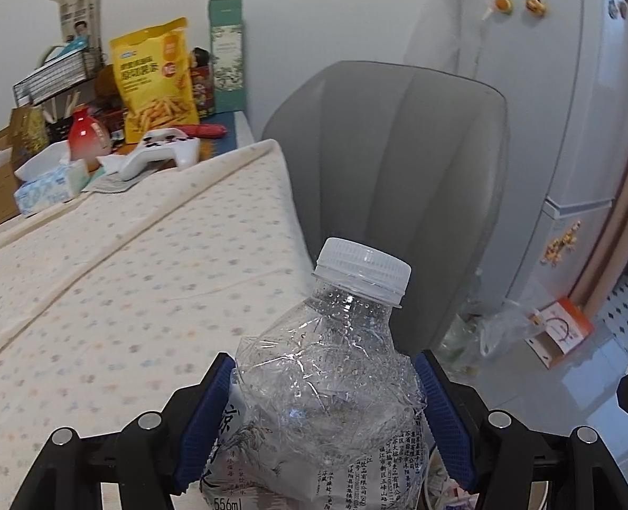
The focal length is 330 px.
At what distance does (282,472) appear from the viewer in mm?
78

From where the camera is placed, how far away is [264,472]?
0.258ft

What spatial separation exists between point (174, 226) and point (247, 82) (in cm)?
68.3

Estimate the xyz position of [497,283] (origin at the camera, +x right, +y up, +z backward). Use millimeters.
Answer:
(634, -91, -998)

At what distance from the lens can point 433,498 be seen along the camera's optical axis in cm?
50.9

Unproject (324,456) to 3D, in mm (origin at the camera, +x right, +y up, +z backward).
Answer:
(3, -59, -83)

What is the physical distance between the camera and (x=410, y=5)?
785 millimetres

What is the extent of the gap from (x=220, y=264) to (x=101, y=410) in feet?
0.574

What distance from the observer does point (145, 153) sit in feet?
1.589

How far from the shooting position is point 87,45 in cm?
57.2

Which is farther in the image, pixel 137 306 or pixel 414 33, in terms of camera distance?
pixel 414 33

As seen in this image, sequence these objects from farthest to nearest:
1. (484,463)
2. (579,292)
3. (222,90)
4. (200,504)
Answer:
(579,292) → (222,90) → (200,504) → (484,463)

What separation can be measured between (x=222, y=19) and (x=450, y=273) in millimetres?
821

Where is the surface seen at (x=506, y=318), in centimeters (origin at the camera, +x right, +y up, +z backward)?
(57.4, -18.1, -83.4)

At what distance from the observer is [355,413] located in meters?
0.091

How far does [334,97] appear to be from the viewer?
563 mm

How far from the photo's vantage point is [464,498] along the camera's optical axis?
0.495 metres

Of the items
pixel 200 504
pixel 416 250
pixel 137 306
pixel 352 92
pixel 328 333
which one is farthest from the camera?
pixel 352 92

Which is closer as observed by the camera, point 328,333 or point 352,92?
point 328,333

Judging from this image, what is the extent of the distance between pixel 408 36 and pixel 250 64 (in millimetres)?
516

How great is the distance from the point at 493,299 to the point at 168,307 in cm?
108.4

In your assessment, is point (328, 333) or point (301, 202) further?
point (301, 202)

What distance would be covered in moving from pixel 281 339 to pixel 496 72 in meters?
1.048
